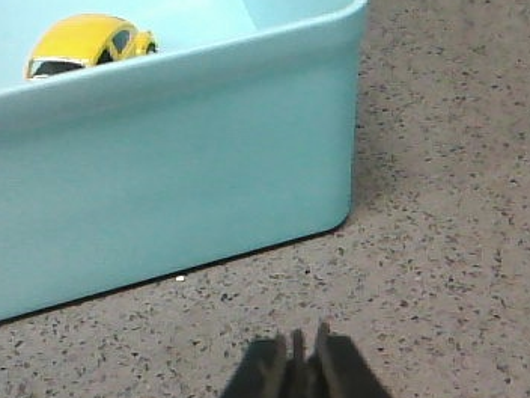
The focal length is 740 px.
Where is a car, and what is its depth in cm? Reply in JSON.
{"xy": [89, 38], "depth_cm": 35.1}
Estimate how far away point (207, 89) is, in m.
0.230
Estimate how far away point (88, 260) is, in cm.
27.2
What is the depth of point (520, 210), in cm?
30.2
